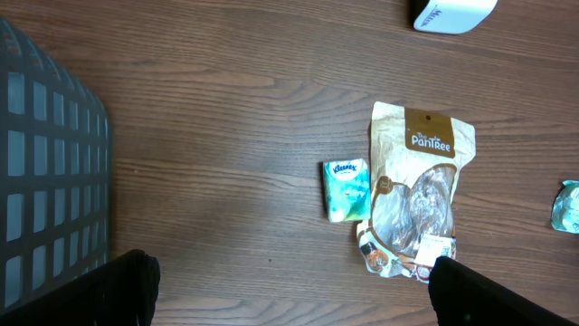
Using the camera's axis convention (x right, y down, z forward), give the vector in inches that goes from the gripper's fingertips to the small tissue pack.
(2.7, -0.1, 10.4)
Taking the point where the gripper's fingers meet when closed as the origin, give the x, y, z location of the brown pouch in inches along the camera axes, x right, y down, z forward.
(6.4, 0.0, 11.1)
